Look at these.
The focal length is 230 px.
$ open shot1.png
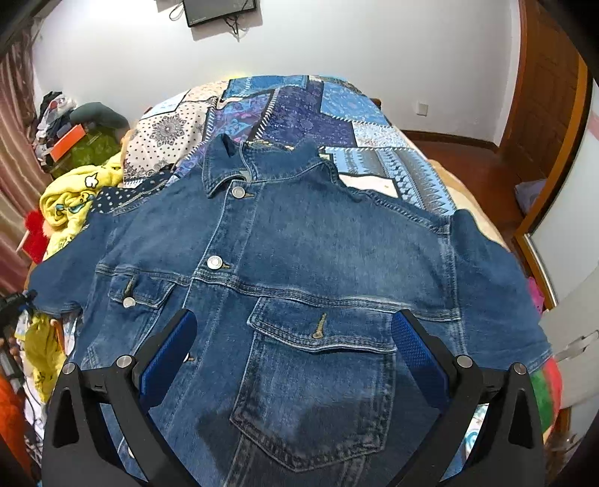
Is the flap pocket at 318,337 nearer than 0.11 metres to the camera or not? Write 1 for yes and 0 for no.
0
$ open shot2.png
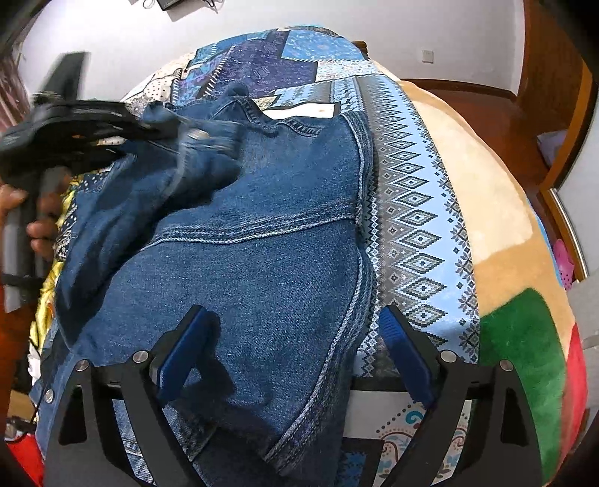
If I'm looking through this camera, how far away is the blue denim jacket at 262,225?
0.131 metres
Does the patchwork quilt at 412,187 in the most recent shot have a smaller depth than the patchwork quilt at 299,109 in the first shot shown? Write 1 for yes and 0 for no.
1
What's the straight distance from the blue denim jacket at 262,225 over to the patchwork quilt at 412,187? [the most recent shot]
0.099 metres
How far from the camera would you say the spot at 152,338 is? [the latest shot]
0.103 metres
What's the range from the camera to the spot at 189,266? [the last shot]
0.125 metres
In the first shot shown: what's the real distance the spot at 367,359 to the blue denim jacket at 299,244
0.136 metres
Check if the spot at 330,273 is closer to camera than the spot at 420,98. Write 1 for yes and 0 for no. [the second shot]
1
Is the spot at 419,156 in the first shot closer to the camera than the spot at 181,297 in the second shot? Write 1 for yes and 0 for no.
0
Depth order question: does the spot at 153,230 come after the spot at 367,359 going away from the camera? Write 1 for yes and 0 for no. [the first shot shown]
1
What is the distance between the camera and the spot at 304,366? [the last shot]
0.091 metres
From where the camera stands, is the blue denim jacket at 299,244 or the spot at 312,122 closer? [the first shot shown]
the blue denim jacket at 299,244
